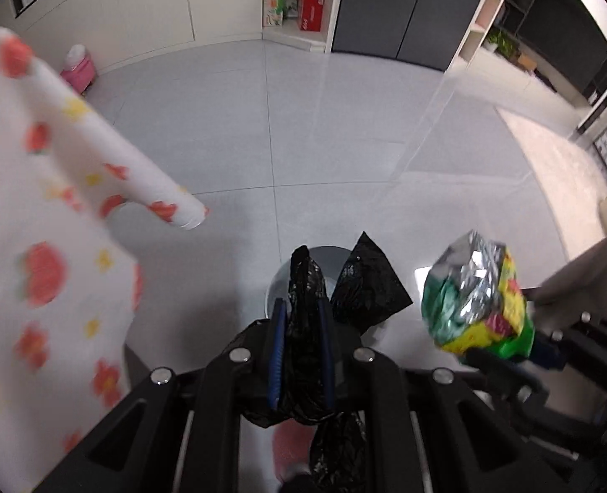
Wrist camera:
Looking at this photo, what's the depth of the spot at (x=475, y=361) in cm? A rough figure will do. 10
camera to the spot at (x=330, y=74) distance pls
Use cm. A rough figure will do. 110
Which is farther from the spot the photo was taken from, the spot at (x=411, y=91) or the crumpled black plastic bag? spot at (x=411, y=91)
